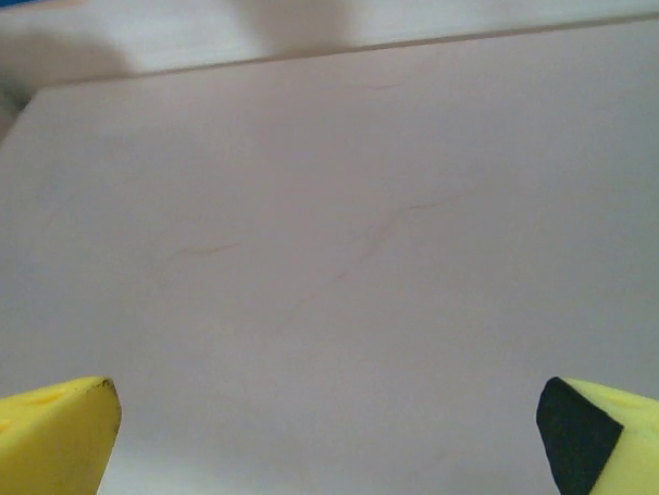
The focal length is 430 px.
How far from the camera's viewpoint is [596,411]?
0.077 metres

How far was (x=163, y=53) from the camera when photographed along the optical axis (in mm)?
627

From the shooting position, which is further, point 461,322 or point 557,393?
point 461,322

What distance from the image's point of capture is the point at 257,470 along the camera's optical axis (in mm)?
325

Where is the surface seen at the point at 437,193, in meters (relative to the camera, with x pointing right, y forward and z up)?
(0.100, 0.398, 0.050)

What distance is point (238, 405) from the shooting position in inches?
13.90

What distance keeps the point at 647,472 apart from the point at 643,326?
0.295 m

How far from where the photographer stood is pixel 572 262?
0.336 meters

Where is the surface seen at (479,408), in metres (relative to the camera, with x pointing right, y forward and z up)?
(0.107, 0.306, -0.115)

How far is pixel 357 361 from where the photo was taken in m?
0.344

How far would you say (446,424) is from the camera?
30.6 centimetres

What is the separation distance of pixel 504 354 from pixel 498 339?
0.036 ft

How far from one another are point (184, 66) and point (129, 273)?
12.94 inches

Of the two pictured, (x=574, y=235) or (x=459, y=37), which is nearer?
(x=574, y=235)

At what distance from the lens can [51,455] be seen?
0.239ft

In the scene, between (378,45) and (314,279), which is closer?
(314,279)

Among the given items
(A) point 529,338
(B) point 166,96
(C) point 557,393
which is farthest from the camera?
(B) point 166,96

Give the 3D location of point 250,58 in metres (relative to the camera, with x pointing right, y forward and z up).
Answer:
(-0.108, 0.580, 0.259)

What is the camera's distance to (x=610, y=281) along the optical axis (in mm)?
322

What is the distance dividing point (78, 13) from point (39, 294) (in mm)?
401

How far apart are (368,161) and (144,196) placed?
269mm

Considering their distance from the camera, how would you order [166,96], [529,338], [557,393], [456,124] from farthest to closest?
[166,96]
[456,124]
[529,338]
[557,393]

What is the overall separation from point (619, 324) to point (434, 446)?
15.9 centimetres
